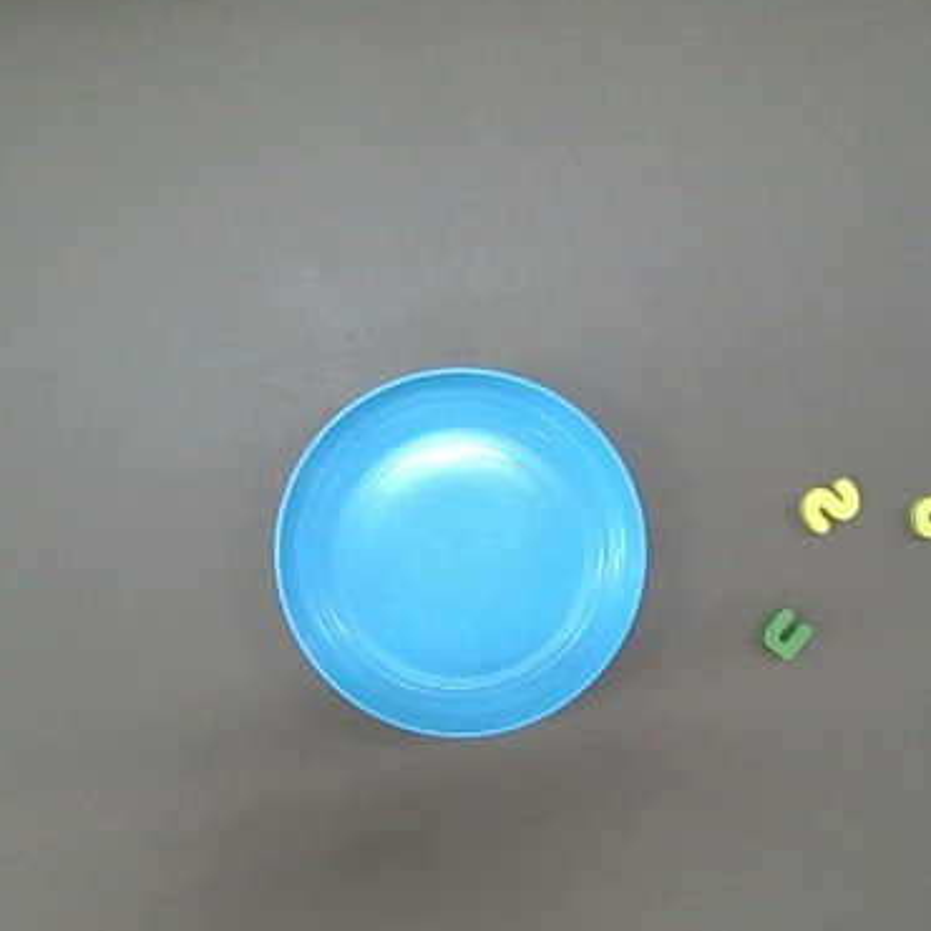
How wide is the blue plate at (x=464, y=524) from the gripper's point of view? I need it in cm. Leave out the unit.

19.8

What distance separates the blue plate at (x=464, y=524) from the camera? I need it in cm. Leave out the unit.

53.6

